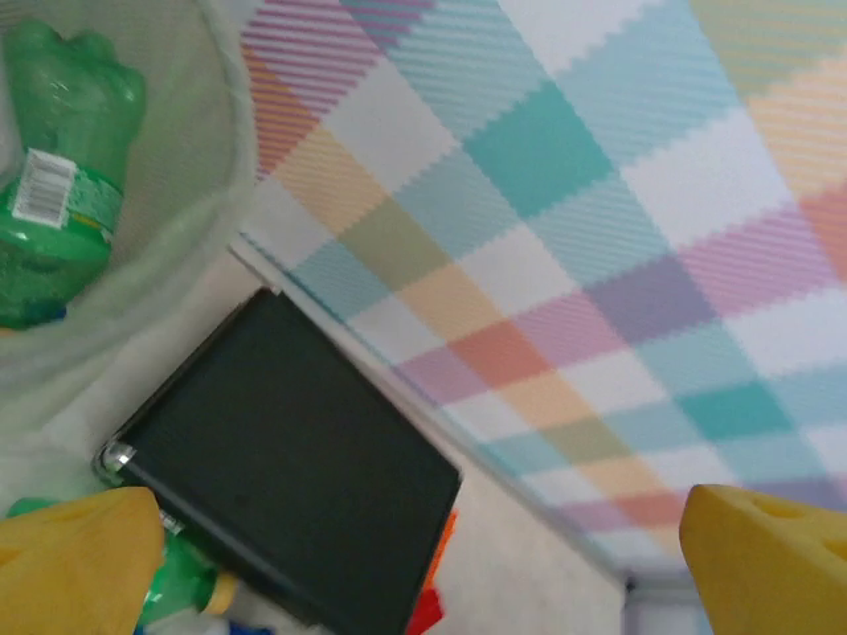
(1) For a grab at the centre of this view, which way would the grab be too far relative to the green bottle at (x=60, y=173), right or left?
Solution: right
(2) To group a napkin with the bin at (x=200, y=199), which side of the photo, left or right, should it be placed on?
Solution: left
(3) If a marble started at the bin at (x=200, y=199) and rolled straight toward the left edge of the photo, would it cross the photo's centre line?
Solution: no
